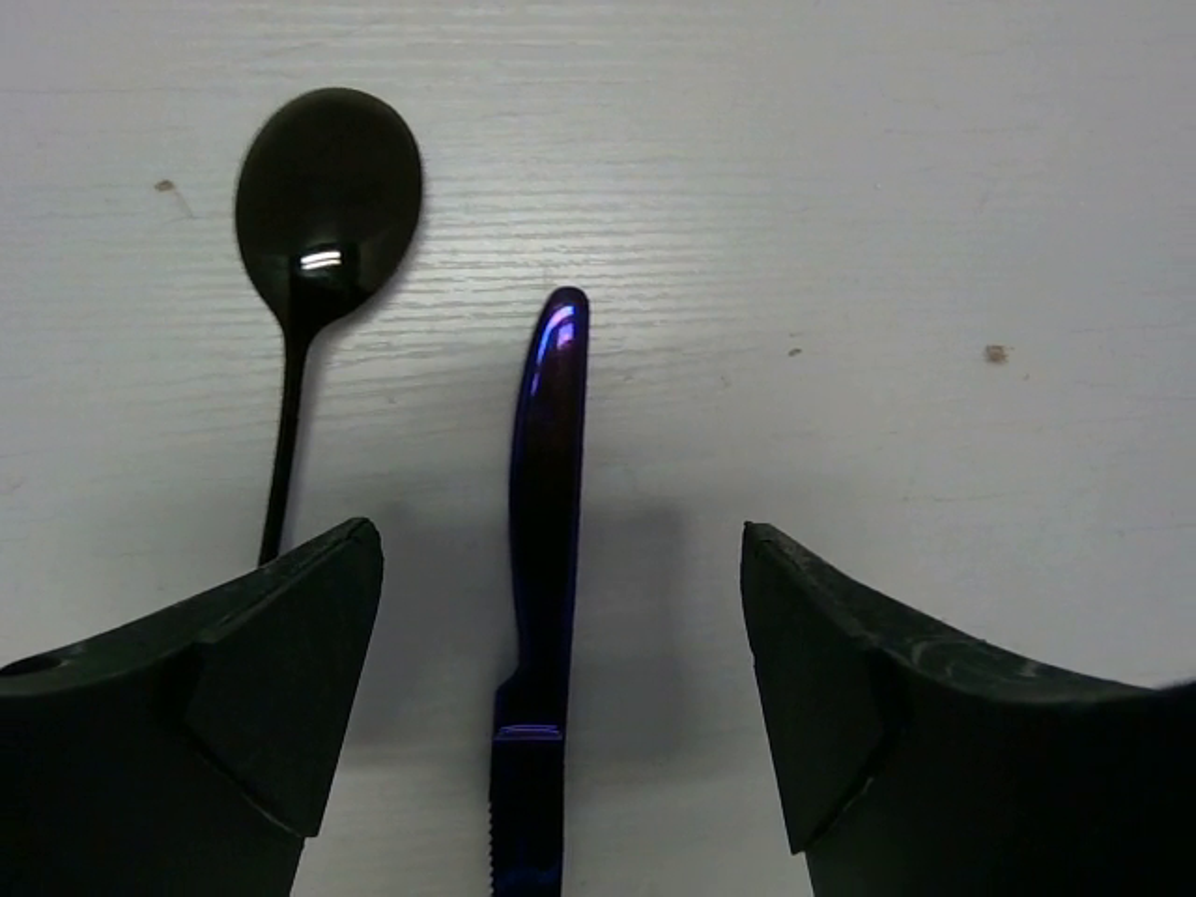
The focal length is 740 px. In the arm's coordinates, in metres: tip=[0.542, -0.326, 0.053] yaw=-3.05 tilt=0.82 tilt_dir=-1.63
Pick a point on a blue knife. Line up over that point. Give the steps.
Blue knife: pixel (542, 561)
Spot straight below the gripper: (544, 515)
Offset right in the picture ≈ 0.000 m
Offset up in the picture ≈ -0.012 m
Picture right, in the arm's axes = (cos(yaw), sin(yaw)) = (cos(-3.05), sin(-3.05)) = (-0.996, -0.091)
Picture up, in the arm's axes = (-sin(yaw), cos(yaw)) = (0.091, -0.996)
Move = offset right * picture right + offset up * picture up = 0.000 * (-0.996, -0.091) + (-0.012) * (0.091, -0.996) = (-0.001, 0.012) m
Goal = tip + move = (0.542, -0.326) + (-0.001, 0.012) = (0.541, -0.314) m
Length of the move = sqrt((-0.001)^2 + 0.012^2) = 0.012 m
Lined up already (within 0.02 m)? 0.012 < 0.02, so yes
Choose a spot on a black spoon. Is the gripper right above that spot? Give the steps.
Black spoon: pixel (327, 187)
Spot straight below the gripper: (544, 515)
Offset right in the picture ≈ -0.047 m
Offset up in the picture ≈ 0.074 m
Picture right, in the arm's axes = (cos(yaw), sin(yaw)) = (cos(-3.05), sin(-3.05)) = (-0.996, -0.091)
Picture up, in the arm's axes = (-sin(yaw), cos(yaw)) = (0.091, -0.996)
Move = offset right * picture right + offset up * picture up = -0.047 * (-0.996, -0.091) + 0.074 * (0.091, -0.996) = (0.054, -0.069) m
Goal = tip + move = (0.542, -0.326) + (0.054, -0.069) = (0.596, -0.395) m
Length of the move = sqrt(0.054^2 + (-0.069)^2) = 0.088 m
Lined up (within 0.02 m)? 0.088 >= 0.02, so no
